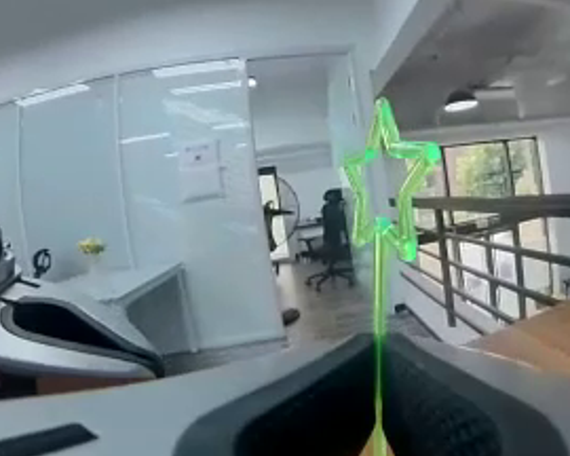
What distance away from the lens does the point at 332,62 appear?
9.252ft

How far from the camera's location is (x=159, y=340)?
2.754m

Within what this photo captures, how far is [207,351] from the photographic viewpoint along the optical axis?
8.919ft

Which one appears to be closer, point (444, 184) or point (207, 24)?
point (207, 24)

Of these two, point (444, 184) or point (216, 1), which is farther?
point (444, 184)

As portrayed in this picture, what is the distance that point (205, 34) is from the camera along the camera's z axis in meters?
2.470

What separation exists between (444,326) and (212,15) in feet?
10.016

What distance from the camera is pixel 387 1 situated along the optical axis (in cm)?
185.1

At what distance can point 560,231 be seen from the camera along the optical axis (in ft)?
17.600

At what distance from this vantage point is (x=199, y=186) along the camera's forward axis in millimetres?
2617

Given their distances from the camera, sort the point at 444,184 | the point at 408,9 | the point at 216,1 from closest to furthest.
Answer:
the point at 408,9
the point at 216,1
the point at 444,184

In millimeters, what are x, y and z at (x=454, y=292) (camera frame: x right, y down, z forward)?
(989, 415, 1718)

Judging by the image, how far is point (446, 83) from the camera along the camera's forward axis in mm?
4525

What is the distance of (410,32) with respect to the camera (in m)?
1.752

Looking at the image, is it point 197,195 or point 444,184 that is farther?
point 444,184

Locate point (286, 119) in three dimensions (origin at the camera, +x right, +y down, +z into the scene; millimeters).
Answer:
(-25, -1384, 4008)

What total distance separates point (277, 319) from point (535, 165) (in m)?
6.420

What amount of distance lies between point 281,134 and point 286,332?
8.075 feet

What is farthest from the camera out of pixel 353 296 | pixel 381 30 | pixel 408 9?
pixel 353 296

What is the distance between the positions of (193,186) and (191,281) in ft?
2.500

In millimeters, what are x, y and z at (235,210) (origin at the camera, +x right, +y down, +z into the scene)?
(-395, -139, 2610)

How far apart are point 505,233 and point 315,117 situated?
477.2cm

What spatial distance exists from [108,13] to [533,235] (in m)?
8.079
